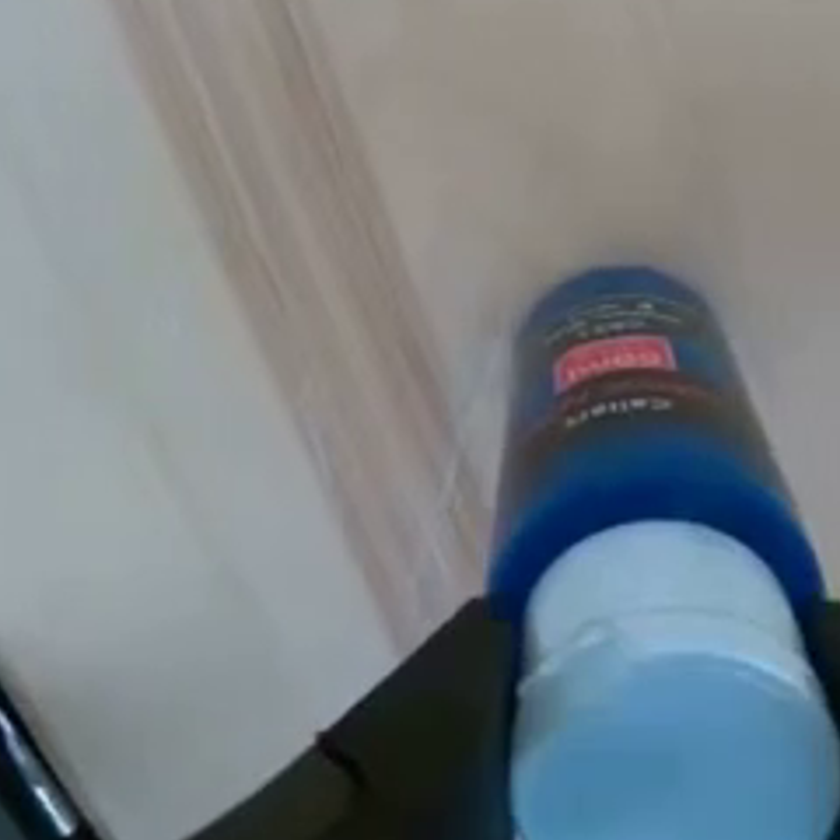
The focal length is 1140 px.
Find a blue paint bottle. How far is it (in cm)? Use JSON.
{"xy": [656, 582], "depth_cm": 9.3}
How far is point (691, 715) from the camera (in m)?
0.09
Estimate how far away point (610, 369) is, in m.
0.13
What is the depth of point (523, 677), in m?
0.09
